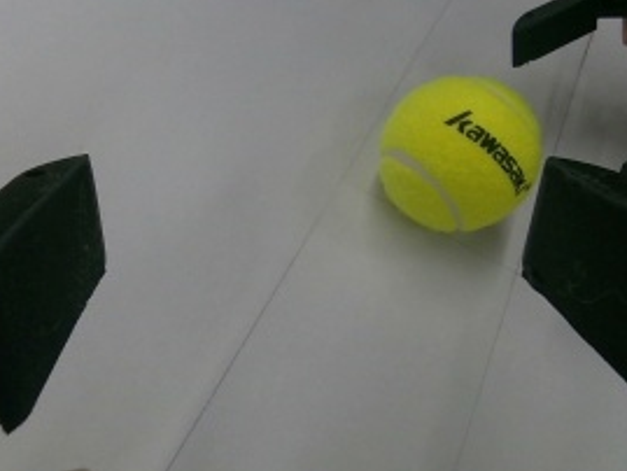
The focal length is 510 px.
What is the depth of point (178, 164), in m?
0.23
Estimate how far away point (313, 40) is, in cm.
29.3
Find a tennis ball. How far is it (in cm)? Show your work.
Position in the image: (462, 150)
Edges: (381, 155), (539, 155)
Size in the image = 539 − 381 = 158 px
Physical size ≈ 6.1 cm
Distance = focal length × physical size ÷ size in the image = 510 × 6.1 ÷ 158 = 19.7 cm
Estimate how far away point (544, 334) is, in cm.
22.1
